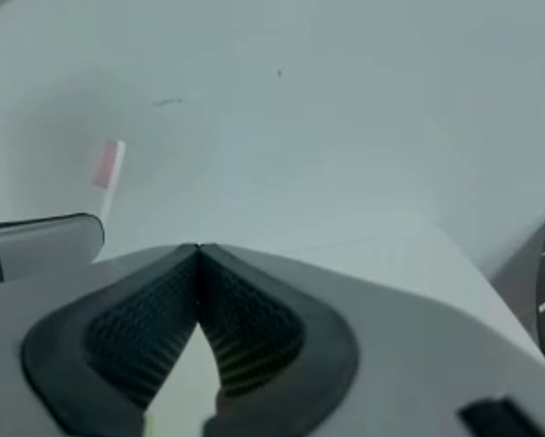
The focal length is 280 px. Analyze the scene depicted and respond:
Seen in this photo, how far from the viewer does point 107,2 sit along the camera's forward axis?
28.0cm

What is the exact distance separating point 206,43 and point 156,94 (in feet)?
0.36

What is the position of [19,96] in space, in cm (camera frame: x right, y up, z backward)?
(-48.5, 20.1, -35.5)

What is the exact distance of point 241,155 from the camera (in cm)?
40.8

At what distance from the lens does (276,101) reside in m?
0.37

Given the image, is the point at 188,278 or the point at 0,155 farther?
the point at 0,155

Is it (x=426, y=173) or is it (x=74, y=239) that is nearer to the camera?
(x=74, y=239)

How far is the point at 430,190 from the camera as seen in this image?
1.429 ft

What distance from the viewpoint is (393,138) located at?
39.5 cm

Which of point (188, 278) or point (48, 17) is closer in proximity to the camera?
point (188, 278)

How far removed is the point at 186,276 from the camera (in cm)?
10.5

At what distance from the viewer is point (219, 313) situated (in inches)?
4.19

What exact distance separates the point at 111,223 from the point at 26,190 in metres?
0.23

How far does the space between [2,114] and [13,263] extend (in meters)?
0.57

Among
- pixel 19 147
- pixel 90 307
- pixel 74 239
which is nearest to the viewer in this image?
pixel 90 307

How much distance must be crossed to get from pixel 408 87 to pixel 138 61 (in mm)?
400

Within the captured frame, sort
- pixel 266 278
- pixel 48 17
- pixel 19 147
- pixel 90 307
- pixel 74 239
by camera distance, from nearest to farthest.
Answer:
pixel 90 307, pixel 266 278, pixel 74 239, pixel 48 17, pixel 19 147

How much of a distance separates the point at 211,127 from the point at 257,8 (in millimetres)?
185

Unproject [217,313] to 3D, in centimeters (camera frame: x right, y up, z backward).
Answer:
(-1.9, -3.6, -10.8)

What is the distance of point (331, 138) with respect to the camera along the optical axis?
39.5cm

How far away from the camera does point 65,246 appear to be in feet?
0.37

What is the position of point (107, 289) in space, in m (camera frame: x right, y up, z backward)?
(-0.046, -0.024, -0.076)

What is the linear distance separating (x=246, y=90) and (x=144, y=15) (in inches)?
7.73
